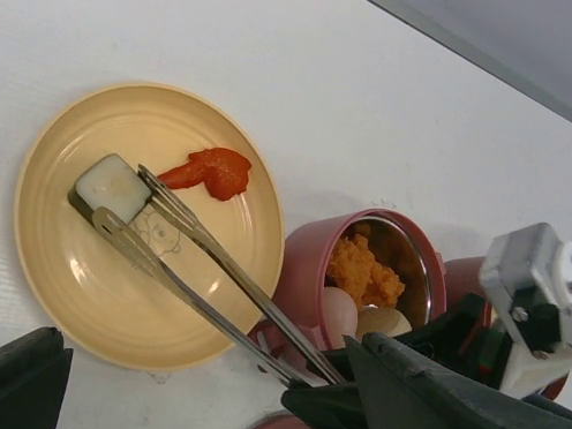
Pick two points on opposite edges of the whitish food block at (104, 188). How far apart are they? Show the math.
Actual size: about 4.1 cm
Edge pixels: (86, 170), (132, 217)
Size in the image = sqrt((132 - 86)^2 + (217 - 170)^2) = 66 px
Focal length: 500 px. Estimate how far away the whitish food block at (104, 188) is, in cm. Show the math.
Distance = focal length * actual size / size in the image = 500 * 4.1 / 66 = 31.1 cm
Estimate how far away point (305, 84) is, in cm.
45.2
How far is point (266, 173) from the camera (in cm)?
39.3
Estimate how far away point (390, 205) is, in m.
0.501
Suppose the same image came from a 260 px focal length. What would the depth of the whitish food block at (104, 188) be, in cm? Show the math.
Distance = focal length * actual size / size in the image = 260 * 4.1 / 66 = 16.2 cm
